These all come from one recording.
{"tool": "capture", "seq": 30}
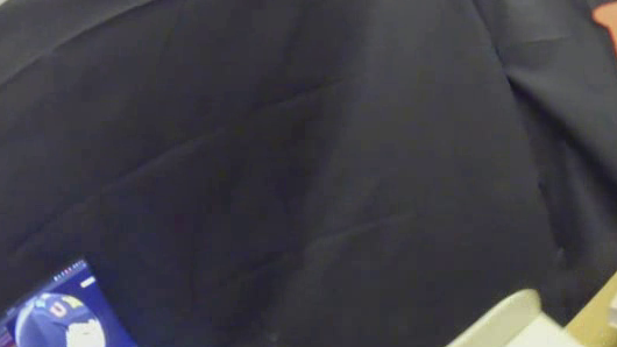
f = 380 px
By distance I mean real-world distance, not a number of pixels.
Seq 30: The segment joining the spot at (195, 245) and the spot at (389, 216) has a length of 0.421m.
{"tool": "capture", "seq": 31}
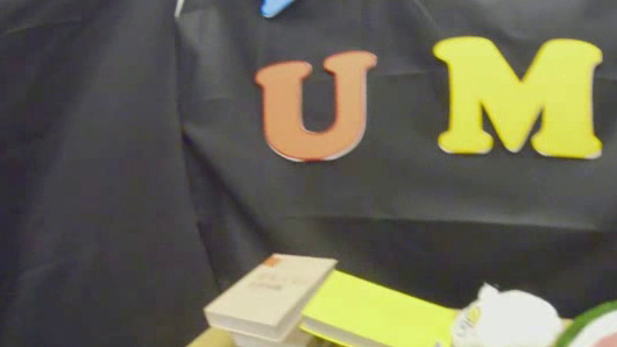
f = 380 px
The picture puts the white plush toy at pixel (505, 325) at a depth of 0.486m.
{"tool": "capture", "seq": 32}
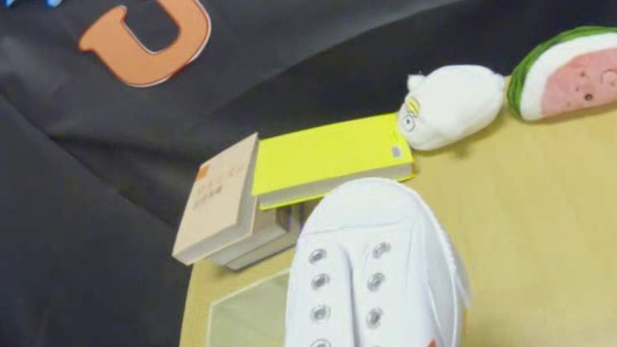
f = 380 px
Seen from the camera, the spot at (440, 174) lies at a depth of 0.583m.
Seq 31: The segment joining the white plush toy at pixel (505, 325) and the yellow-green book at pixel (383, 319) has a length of 0.209m.
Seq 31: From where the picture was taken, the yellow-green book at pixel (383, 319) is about 0.580m away.
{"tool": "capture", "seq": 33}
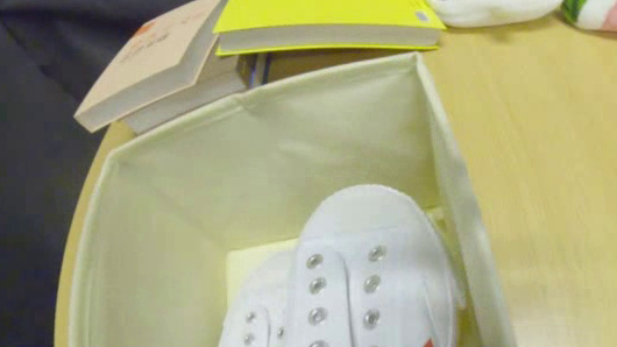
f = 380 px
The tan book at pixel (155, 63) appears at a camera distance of 0.395m.
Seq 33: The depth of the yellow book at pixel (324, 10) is 0.414m.
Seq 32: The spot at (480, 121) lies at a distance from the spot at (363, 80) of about 0.326m.
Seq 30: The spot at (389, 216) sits 0.796m from the camera.
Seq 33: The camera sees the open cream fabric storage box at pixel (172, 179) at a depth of 0.238m.
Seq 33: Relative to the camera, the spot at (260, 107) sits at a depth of 0.200m.
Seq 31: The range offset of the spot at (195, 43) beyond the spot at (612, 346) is 0.777m.
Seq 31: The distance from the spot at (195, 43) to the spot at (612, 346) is 1.413m.
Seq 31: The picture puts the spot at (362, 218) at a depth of 0.889m.
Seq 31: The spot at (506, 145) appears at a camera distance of 0.698m.
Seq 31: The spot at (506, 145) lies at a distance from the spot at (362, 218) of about 0.388m.
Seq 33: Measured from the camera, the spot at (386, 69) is 0.179m away.
